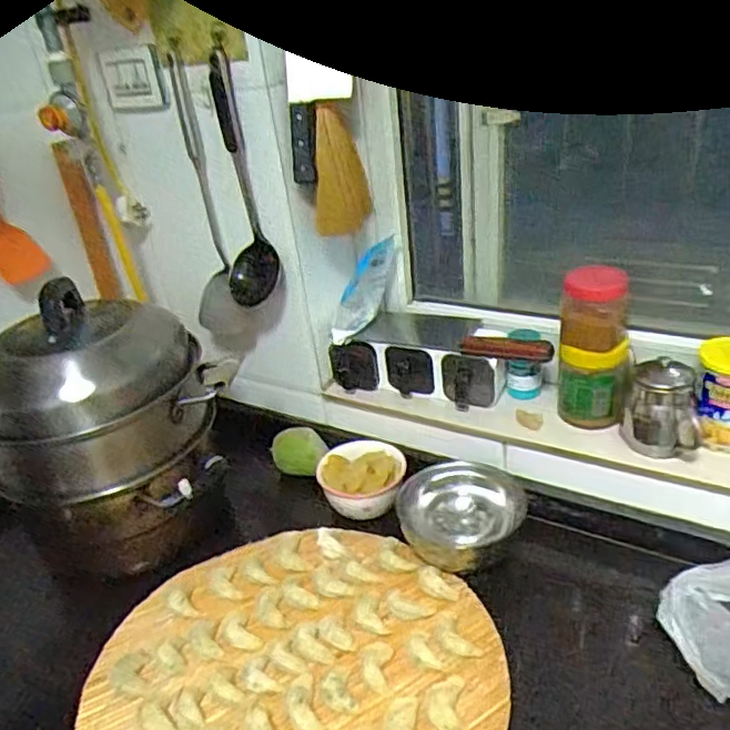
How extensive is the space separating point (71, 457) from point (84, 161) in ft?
1.49

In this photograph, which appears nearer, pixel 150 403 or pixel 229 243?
pixel 150 403

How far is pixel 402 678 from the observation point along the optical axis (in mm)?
666

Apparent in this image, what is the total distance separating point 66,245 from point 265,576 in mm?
698

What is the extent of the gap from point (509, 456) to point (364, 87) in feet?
1.77

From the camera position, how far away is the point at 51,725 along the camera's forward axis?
35.13 inches

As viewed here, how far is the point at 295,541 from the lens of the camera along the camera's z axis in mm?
852

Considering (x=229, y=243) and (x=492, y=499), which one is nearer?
(x=492, y=499)

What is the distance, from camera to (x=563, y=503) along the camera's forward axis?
839 millimetres

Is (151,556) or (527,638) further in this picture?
(151,556)

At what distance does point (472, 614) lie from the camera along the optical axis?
733 millimetres

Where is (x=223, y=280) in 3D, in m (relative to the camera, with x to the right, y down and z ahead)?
(-0.220, -0.132, 1.015)

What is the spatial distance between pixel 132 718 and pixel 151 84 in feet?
2.59

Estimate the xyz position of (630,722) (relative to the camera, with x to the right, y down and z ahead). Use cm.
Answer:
(25.4, 34.2, 62.4)

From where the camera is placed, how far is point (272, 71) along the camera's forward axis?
2.715 feet

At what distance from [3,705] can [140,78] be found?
2.779 feet

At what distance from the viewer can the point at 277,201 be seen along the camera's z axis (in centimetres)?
90.7

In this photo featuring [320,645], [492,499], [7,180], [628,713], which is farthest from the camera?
[7,180]

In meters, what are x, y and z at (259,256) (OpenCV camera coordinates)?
(-0.155, -0.158, 0.952)

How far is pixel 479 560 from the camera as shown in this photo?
30.87 inches

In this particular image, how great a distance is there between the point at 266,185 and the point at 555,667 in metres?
0.69

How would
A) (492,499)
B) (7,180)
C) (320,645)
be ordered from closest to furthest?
(320,645), (492,499), (7,180)

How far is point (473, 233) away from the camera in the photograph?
965 mm
